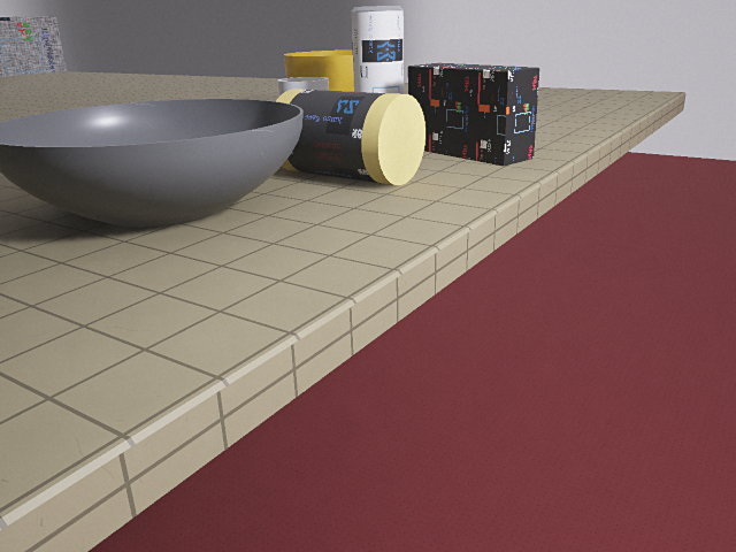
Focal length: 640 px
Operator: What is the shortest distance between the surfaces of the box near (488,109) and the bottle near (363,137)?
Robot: 7.0 cm.
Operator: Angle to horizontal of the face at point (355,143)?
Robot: 86°.
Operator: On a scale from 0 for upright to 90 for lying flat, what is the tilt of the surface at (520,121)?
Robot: 0°.
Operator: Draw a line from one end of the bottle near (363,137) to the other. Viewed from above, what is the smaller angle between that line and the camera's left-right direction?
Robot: 35°.
